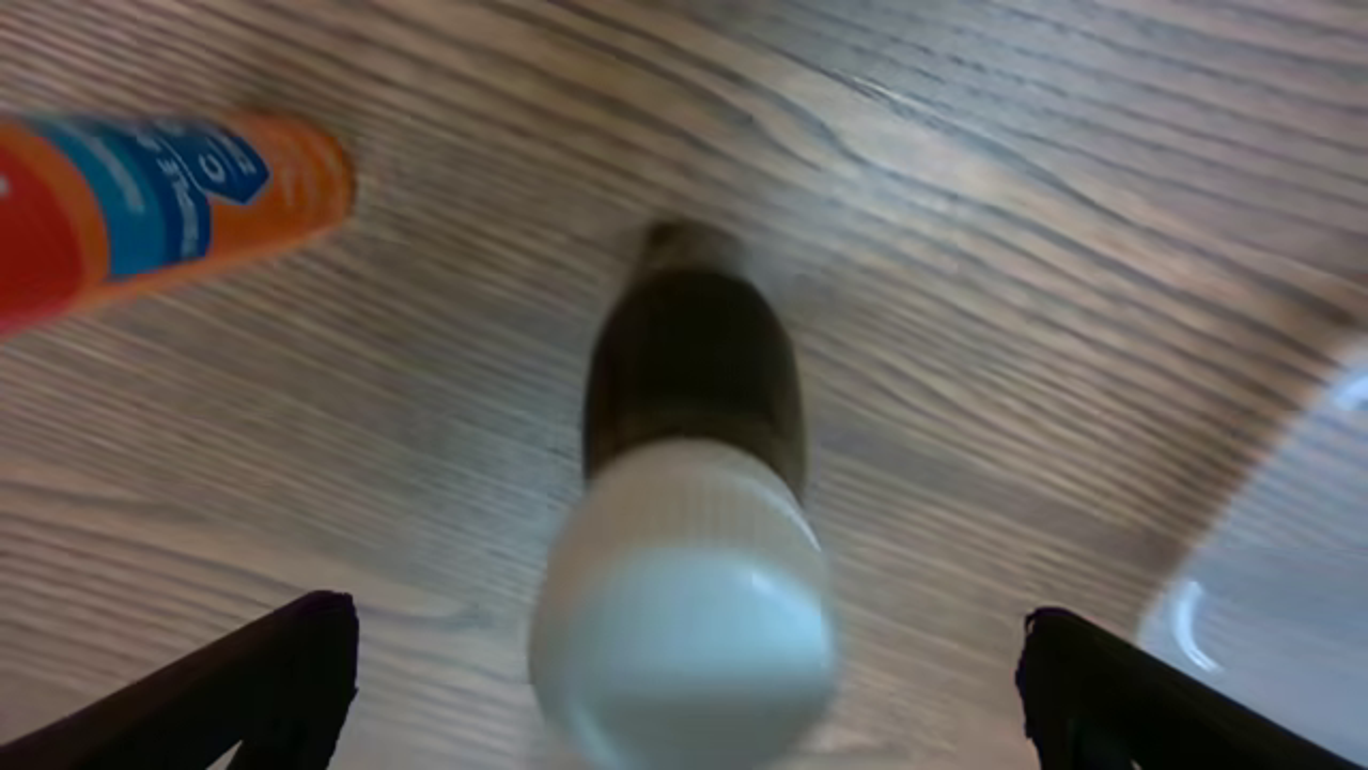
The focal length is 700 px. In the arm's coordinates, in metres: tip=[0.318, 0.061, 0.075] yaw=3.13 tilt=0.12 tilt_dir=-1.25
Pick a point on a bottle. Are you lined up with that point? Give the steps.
Bottle: at (144, 202)
Going straight down, the gripper lands at: (696, 410)
Offset right in the picture ≈ -0.079 m
Offset up in the picture ≈ 0.055 m
Picture right, in the arm's axes = (cos(yaw), sin(yaw)) = (cos(3.13), sin(3.13)) = (-1.000, 0.012)
Picture up, in the arm's axes = (-sin(yaw), cos(yaw)) = (-0.012, -1.000)
Move = offset right × picture right + offset up × picture up = -0.079 × (-1.000, 0.012) + 0.055 × (-0.012, -1.000) = (0.078, -0.056) m
Goal = tip + move = (0.318, 0.061) + (0.078, -0.056) = (0.396, 0.005) m
Distance to move = √(0.078² + (-0.056)²) = 0.096 m
Lined up (within 0.02 m)? 0.096 ≥ 0.02, so no
